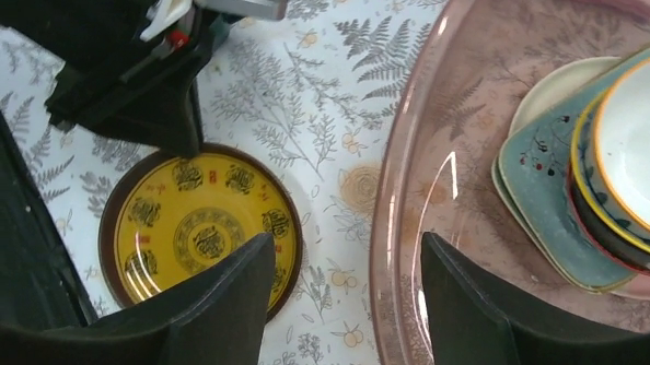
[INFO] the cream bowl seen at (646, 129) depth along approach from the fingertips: 9.3 cm
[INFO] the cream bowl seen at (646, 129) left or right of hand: right
